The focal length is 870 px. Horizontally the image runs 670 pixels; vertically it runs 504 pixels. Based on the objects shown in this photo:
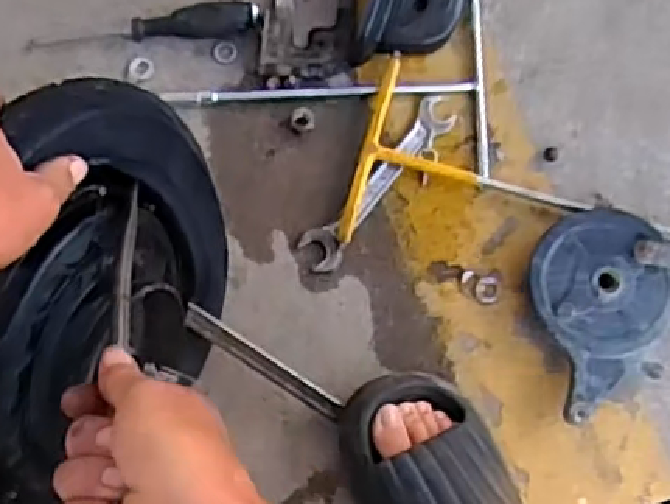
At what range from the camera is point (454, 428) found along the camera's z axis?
706mm

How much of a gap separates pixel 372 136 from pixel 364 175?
0.03 m

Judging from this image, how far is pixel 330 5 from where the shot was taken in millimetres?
823

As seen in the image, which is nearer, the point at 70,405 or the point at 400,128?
the point at 70,405

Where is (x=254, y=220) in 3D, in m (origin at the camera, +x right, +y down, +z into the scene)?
(-0.073, -0.028, 0.781)

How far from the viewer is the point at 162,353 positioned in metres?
0.62

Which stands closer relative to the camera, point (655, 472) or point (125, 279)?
point (125, 279)

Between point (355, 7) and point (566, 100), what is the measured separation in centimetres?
20.7

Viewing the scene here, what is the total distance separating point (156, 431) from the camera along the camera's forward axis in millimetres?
339

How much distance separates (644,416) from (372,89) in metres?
0.37

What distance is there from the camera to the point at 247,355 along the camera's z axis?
710 millimetres

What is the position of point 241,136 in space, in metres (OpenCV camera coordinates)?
(-0.085, -0.104, 0.793)

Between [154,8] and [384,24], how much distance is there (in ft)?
0.69

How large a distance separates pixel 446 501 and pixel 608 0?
0.48 metres

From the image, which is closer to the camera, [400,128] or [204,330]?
[204,330]

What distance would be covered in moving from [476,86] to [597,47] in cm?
11.7

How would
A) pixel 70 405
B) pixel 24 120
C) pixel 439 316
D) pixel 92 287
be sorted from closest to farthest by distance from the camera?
pixel 70 405 < pixel 24 120 < pixel 92 287 < pixel 439 316

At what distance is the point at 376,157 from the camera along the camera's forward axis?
0.78m

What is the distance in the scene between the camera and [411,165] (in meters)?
0.79

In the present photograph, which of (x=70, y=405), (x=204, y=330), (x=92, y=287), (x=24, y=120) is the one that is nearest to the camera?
(x=70, y=405)

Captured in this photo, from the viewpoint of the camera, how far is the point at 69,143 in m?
0.48

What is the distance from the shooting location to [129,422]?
350 mm

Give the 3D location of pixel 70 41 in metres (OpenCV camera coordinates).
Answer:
(-0.241, -0.192, 0.790)
